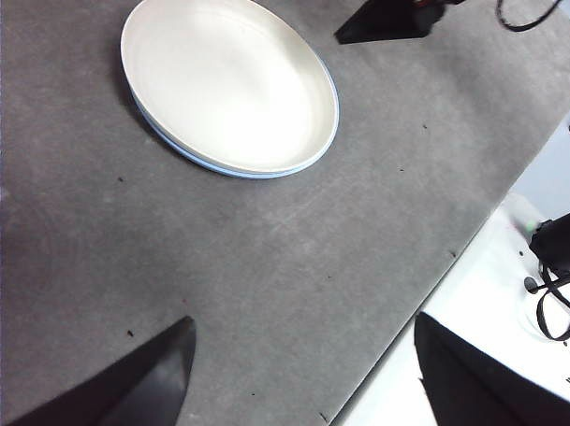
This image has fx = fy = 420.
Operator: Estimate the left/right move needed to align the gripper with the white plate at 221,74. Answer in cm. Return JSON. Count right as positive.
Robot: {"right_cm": -8.5}
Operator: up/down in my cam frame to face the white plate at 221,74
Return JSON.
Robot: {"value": "up"}
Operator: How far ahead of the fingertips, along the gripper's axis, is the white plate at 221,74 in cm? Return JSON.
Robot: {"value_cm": 34.0}
